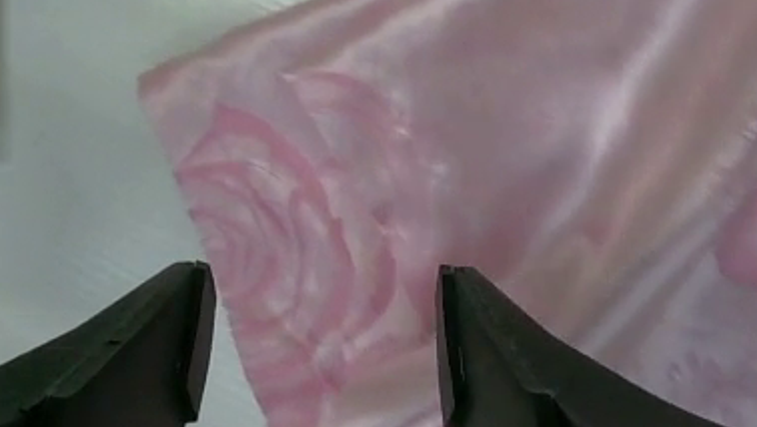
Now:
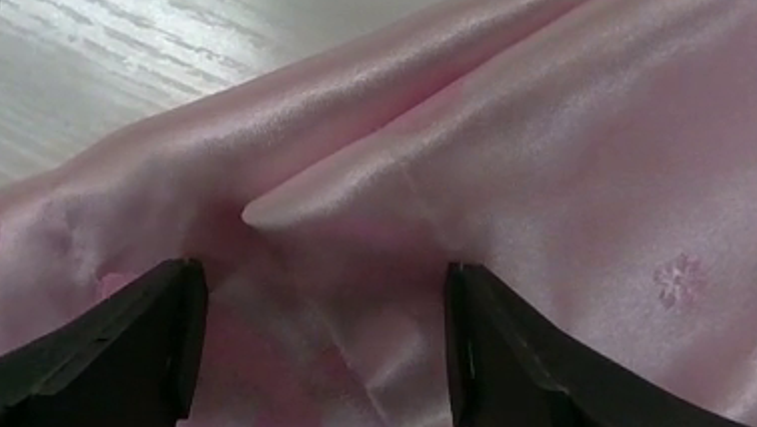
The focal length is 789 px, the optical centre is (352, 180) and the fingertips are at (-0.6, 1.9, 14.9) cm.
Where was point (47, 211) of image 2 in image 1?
[192, 70]
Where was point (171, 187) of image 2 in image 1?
[252, 60]
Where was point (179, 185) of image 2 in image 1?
[256, 59]
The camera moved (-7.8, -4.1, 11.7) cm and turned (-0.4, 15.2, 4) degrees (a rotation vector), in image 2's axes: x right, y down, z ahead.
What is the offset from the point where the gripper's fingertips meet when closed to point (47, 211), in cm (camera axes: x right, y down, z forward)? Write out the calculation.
Match in image 1: (192, 70)
Lens distortion: small
Corrected for the turn = (192, 70) rotated by (0.4, -15.2, -4) degrees = (-53, 74)
Disparity in y = 74 − 211 = -137 px
Pixels from centre = 74 − 180 = -106 px
Depth = (focal length × move down − pixels from centre × move ahead) ÷ disparity = (789 × (-4.1) − (-106) × 11.7) ÷ (-137) = (-3234.9 − (-1240.2)) ÷ (-137) = -1994.7 ÷ (-137) = 14.6 cm
Right of the camera = (x − centre x) × depth ÷ focal length = (47 − 352) × 14.6 ÷ 789 = -5.6 cm
Down from the camera = (y − centre y) × depth ÷ focal length = (211 − 180) × 14.6 ÷ 789 = 0.6 cm
From the fingertips = (right, down, depth) − fingertips = (-5.6, 0.6, 14.6) − (-0.6, 1.9, 14.9) = (-5.0, -1.3, -0.3) cm
Would the fingertips close on that exact spot? no
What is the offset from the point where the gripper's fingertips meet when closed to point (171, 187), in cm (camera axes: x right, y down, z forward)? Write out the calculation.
Match in image 1: (252, 60)
Lens distortion: small
Corrected for the turn = (252, 60) rotated by (0.4, -15.2, -4) degrees = (17, 61)
Disparity in x = 17 − 171 = -154 px
Pixels from centre = 17 − 352 = -335 px
Depth = (focal length × move right − pixels from centre × move ahead) ÷ disparity = (789 × (-7.8) − (-335) × 11.7) ÷ (-154) = (-6154.2 − (-3919.5)) ÷ (-154) = -2234.7 ÷ (-154) = 14.5 cm
Right of the camera = (x − centre x) × depth ÷ focal length = (171 − 352) × 14.5 ÷ 789 = -3.3 cm
Down from the camera = (y − centre y) × depth ÷ focal length = (187 − 180) × 14.5 ÷ 789 = 0.1 cm
From the fingertips = (right, down, depth) − fingertips = (-3.3, 0.1, 14.5) − (-0.6, 1.9, 14.9) = (-2.7, -1.8, -0.4) cm
Would the fingertips close on that exact spot? maybe
